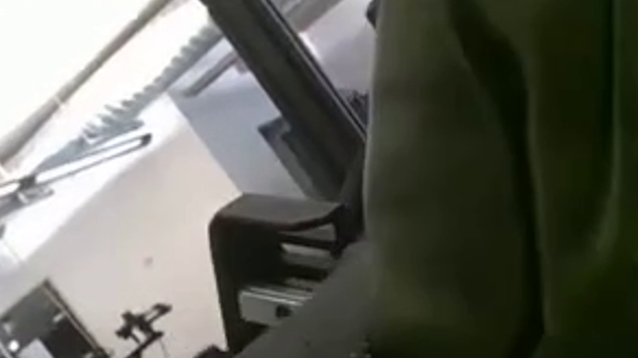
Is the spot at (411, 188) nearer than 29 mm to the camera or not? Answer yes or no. no
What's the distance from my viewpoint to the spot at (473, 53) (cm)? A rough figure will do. It's roughly 6 cm from the lens.
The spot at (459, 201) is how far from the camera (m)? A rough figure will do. It's 0.06 m away.
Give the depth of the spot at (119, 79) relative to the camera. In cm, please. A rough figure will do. It's 456 cm away.
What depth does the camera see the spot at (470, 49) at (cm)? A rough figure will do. It's roughly 6 cm from the lens.
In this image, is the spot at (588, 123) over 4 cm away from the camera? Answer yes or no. yes
